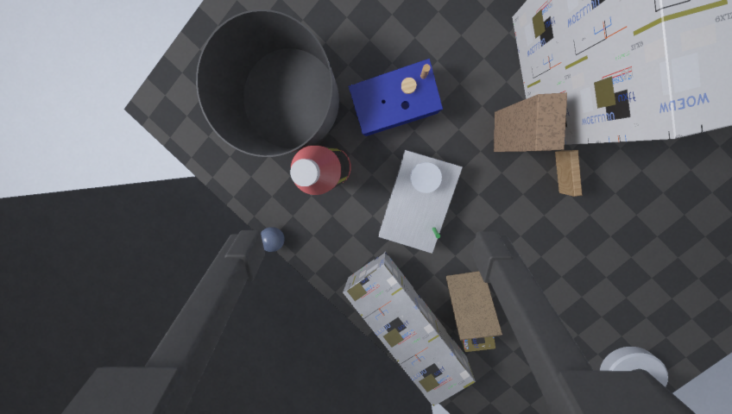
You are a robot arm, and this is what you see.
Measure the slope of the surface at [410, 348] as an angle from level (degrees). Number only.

0

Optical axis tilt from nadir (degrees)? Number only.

11

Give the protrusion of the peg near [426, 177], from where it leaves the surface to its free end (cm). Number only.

2

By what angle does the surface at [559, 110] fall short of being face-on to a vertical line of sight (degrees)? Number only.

0

